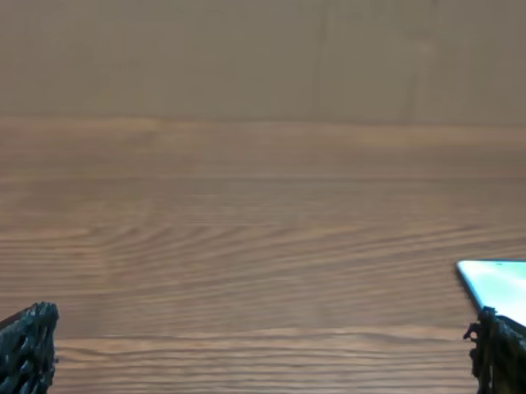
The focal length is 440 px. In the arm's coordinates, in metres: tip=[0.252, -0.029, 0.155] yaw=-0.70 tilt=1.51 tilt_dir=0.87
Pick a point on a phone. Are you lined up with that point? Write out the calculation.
Phone: at (514, 287)
Going straight down, the gripper lands: below the image
Error right in the image ≈ 0.207 m
Error up in the image ≈ 0.192 m
Image right, in the arm's axes = (cos(yaw), sin(yaw)) = (cos(-0.70), sin(-0.70)) = (0.765, -0.644)
Image up, in the arm's axes = (-sin(yaw), cos(yaw)) = (0.644, 0.765)
Move = error right × image right + error up × image up = 0.207 × (0.765, -0.644) + 0.192 × (0.644, 0.765) = (0.282, 0.014) m
Target = tip + move = (0.252, -0.029) + (0.282, 0.014) = (0.534, -0.015) m
Distance to move = √(0.282² + 0.014²) = 0.282 m
Lined up (within 0.02 m)? 0.282 ≥ 0.02, so no
